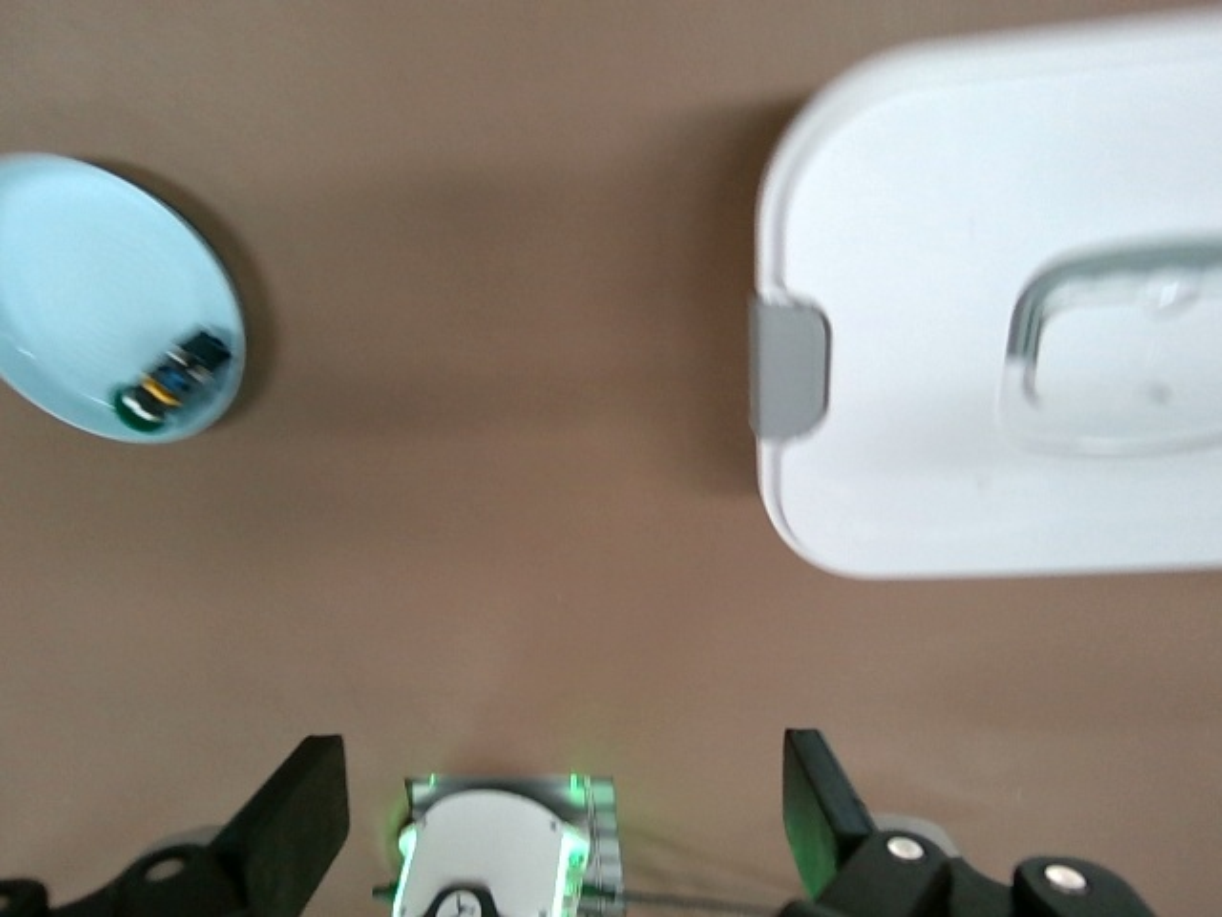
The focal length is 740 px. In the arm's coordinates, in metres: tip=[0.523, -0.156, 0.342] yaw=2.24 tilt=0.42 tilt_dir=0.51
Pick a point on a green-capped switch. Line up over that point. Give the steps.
Green-capped switch: pixel (163, 386)
Going straight down, the gripper lands at: (634, 299)
Offset right in the picture ≈ -0.301 m
Offset up in the picture ≈ -0.042 m
Picture right, in the arm's axes = (cos(yaw), sin(yaw)) = (cos(2.24), sin(2.24)) = (-0.620, 0.784)
Picture up, in the arm's axes = (-sin(yaw), cos(yaw)) = (-0.784, -0.620)
Move = offset right × picture right + offset up × picture up = -0.301 × (-0.620, 0.784) + (-0.042) × (-0.784, -0.620) = (0.220, -0.210) m
New position = tip + move = (0.523, -0.156) + (0.220, -0.210) = (0.743, -0.366) m
Length of the move = √(0.220² + (-0.210)²) = 0.304 m
Already lined up (within 0.02 m)? 0.304 ≥ 0.02, so no
